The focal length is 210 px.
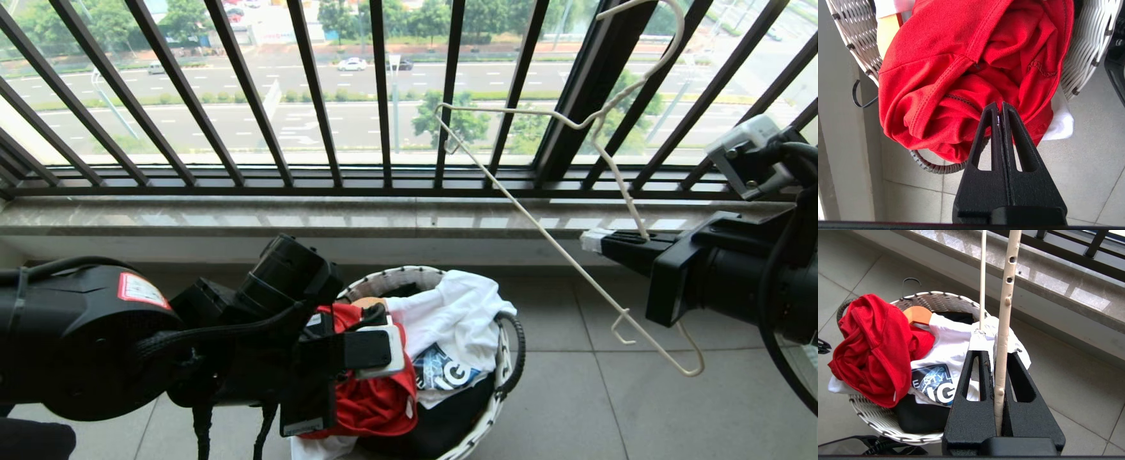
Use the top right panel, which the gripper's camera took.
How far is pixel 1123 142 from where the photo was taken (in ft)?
2.089

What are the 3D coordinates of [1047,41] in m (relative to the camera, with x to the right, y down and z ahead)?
(0.078, -0.076, 0.212)

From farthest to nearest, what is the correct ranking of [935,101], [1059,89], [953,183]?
1. [953,183]
2. [1059,89]
3. [935,101]

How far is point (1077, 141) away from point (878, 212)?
31.81 inches

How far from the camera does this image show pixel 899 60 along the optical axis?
0.209 m

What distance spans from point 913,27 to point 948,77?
0.060 meters

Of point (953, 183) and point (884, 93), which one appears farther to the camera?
point (953, 183)

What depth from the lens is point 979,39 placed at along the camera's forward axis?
19.7 cm

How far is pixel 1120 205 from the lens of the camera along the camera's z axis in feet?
2.387

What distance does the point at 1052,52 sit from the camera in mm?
213

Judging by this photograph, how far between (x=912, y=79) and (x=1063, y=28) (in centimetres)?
16.4

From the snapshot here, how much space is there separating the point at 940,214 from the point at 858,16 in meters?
0.805

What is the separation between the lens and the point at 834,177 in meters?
0.555

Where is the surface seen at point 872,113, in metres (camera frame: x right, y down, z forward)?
(-0.325, -0.004, 0.696)

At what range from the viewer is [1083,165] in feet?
2.253

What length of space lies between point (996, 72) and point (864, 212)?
77.1cm

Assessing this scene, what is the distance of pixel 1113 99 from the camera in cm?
59.0

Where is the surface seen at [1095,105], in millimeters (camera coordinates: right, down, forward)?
(371, -27, 606)

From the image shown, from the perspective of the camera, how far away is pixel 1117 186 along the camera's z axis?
2.305 ft

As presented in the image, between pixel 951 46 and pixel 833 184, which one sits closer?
pixel 951 46

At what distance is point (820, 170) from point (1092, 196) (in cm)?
84.5

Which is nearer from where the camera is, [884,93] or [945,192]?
[884,93]

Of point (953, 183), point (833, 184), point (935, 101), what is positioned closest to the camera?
point (935, 101)
